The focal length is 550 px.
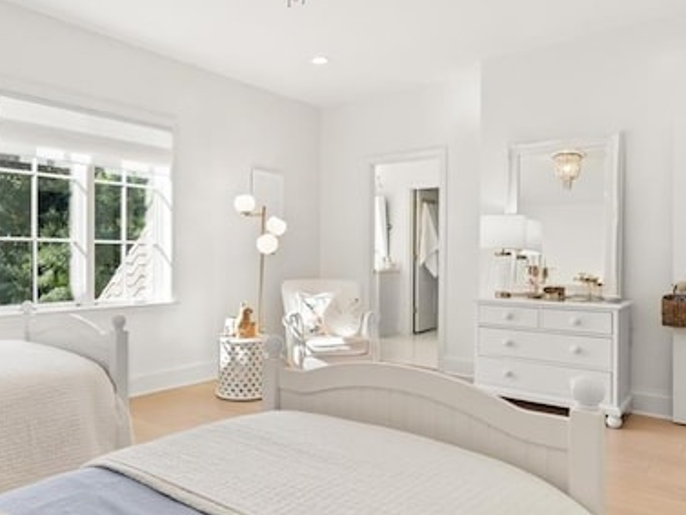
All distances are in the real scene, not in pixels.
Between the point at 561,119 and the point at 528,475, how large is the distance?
11.6 feet

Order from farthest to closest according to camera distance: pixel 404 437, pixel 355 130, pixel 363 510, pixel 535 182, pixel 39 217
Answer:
pixel 355 130 → pixel 535 182 → pixel 39 217 → pixel 404 437 → pixel 363 510

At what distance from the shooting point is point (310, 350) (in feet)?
14.0

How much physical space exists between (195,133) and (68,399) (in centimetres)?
274

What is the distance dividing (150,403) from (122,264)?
1.06 metres

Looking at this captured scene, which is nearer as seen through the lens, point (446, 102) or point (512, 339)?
point (512, 339)

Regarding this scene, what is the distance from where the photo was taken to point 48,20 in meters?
3.41

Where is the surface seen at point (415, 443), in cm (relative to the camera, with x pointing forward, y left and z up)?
(149, -19, -49)

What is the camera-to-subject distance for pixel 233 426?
1.56 meters

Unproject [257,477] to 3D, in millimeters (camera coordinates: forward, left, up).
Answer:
(1223, 195, -493)

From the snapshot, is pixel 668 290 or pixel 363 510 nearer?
pixel 363 510

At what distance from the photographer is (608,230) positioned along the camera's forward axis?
13.5 ft

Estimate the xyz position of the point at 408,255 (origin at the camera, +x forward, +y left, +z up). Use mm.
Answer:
(7340, -828, 28)

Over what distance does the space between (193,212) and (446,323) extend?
8.09 ft

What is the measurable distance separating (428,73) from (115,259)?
307 cm

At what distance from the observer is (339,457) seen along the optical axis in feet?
4.41

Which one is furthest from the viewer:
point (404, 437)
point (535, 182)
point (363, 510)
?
point (535, 182)

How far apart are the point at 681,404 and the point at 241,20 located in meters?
3.81

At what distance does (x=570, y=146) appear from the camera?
13.9 ft

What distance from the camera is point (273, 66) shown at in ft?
14.8

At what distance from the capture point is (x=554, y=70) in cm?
432

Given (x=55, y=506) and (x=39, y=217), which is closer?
(x=55, y=506)

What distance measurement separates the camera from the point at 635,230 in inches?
161
